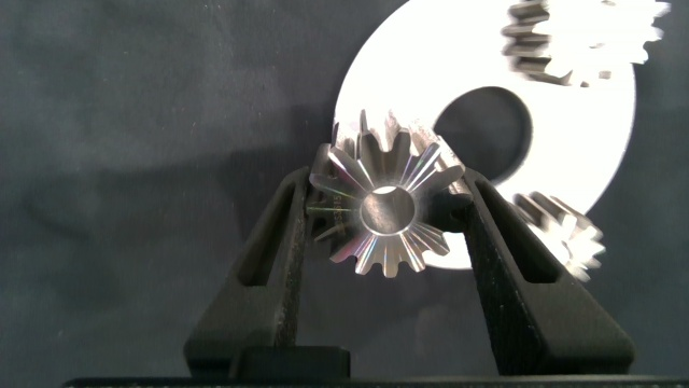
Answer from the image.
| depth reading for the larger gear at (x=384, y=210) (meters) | 0.107 |
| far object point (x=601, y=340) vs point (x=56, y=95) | point (x=56, y=95) |
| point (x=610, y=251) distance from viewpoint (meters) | 0.198 |
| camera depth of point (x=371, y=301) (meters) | 0.206 |
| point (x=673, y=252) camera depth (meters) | 0.200 |
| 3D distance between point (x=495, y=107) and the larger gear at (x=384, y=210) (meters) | 0.091 |
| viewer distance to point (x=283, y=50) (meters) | 0.150 |
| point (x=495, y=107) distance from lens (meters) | 0.161 |
